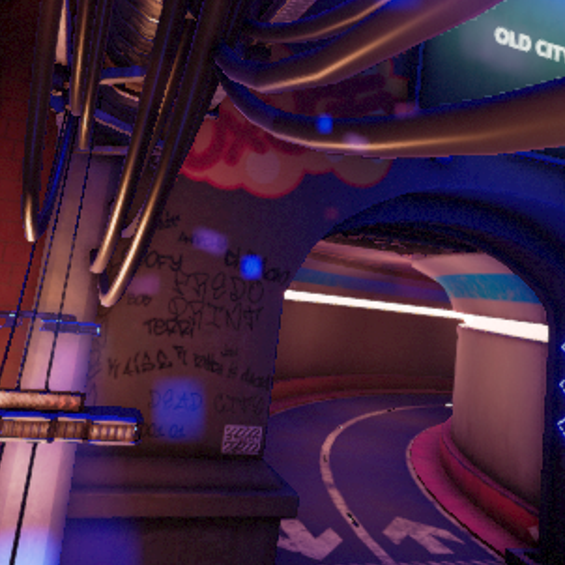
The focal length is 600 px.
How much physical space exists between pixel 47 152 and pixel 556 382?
19.8 m

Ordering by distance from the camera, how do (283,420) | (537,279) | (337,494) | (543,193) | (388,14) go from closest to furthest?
(388,14) → (543,193) → (537,279) → (337,494) → (283,420)

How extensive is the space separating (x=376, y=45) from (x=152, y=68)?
11.2ft

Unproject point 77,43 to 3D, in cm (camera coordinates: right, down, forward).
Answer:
(-181, -212, 504)

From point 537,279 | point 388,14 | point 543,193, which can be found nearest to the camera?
point 388,14

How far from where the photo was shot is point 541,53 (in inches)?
649

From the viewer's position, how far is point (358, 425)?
43488mm

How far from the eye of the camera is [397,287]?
6075 centimetres

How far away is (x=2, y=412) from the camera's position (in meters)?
3.16

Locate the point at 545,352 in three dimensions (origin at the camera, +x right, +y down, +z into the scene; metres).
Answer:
(10.81, 2.66, 25.22)

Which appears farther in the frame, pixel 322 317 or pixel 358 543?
pixel 322 317

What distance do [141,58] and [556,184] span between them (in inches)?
576

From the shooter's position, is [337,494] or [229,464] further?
[337,494]

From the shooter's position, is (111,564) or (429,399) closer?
(111,564)

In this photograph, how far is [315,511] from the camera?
2597cm

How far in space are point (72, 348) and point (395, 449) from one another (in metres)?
29.7

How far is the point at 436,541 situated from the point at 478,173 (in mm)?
14911

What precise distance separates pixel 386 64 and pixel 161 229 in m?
7.52

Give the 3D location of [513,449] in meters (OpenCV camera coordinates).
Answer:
(9.93, 6.89, 27.05)

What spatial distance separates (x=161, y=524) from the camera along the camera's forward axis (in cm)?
1371

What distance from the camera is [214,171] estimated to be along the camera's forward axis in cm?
1415

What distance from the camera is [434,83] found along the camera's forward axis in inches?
604

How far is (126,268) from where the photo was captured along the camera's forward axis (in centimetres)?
630
